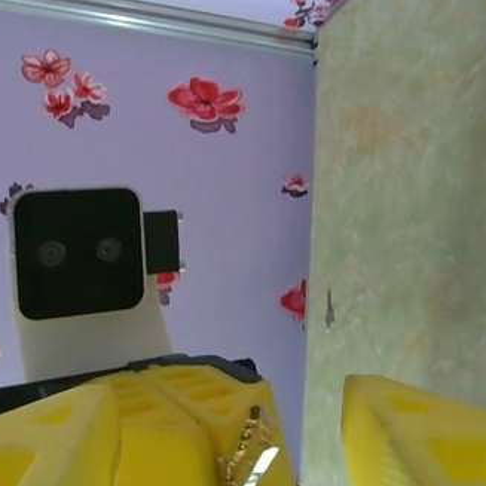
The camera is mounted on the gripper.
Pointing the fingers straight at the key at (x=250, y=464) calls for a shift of 4 millimeters to the right and 21 millimeters down.
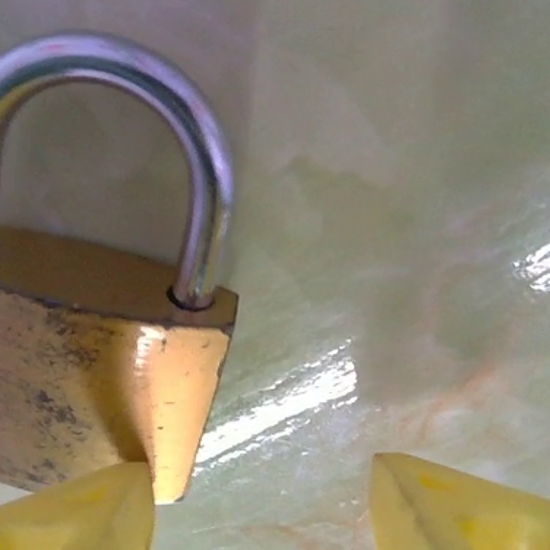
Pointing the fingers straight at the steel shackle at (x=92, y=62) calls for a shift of 22 millimeters to the left and 65 millimeters up.
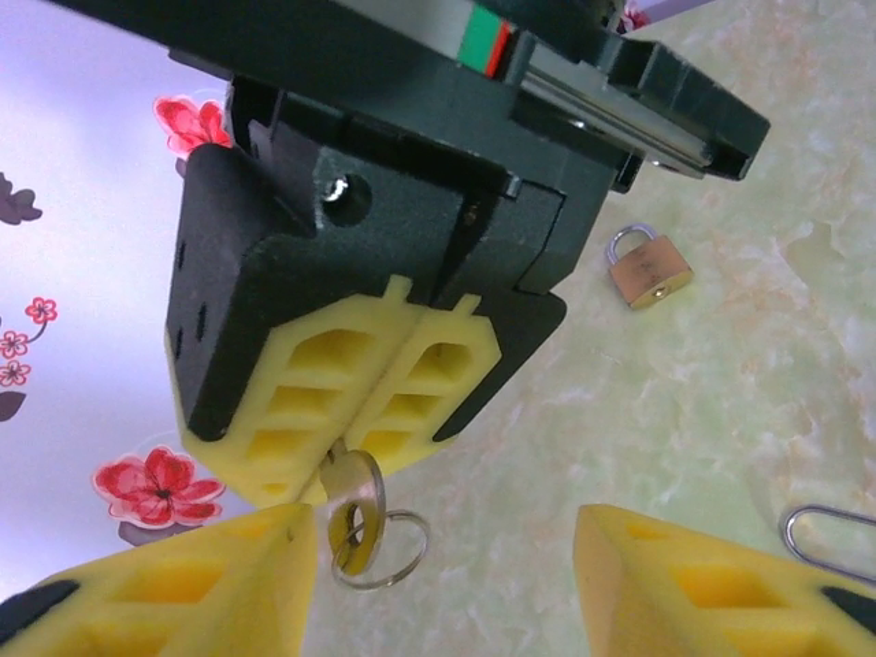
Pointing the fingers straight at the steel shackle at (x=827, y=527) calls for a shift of 192 millimeters to the right and 145 millimeters down.
